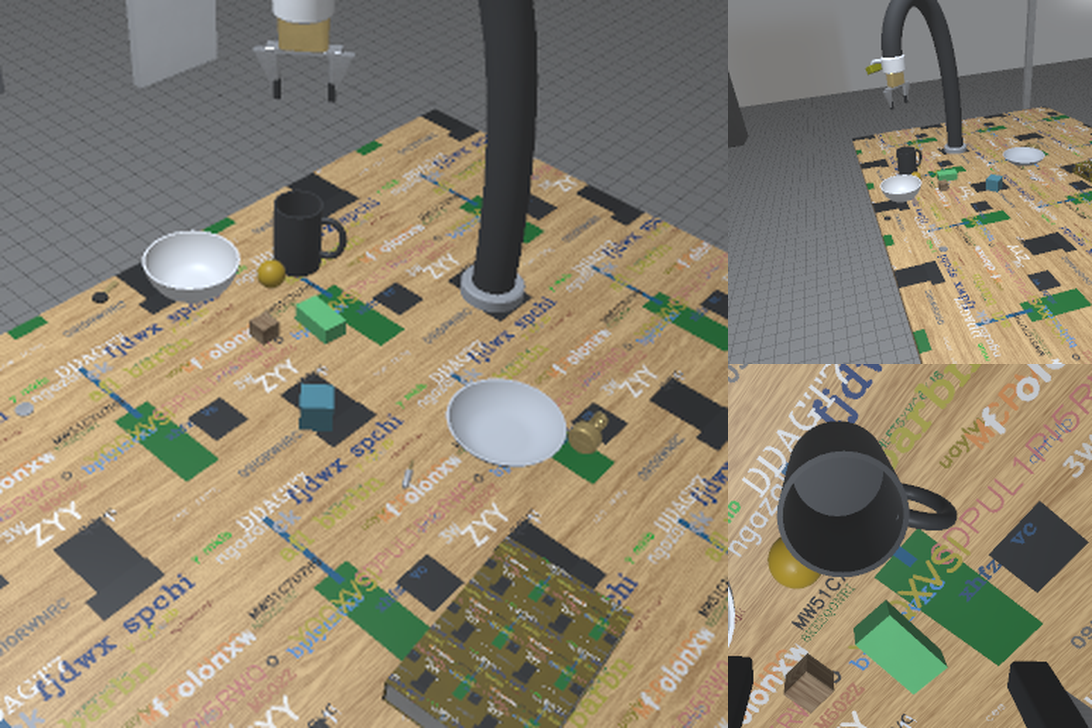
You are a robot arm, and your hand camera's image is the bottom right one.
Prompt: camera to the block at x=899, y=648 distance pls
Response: 39.4 centimeters.

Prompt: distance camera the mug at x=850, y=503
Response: Maybe 36.8 centimeters.

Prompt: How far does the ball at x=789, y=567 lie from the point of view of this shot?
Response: The camera is 34.1 centimeters from the ball at x=789, y=567.

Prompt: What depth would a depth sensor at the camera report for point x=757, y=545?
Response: Roughly 37.2 centimeters.

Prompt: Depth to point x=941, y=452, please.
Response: The camera is 36.9 centimeters from point x=941, y=452.

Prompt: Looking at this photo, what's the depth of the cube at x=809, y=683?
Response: Close to 39.0 centimeters.

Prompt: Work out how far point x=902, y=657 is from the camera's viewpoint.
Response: 39.7 centimeters.

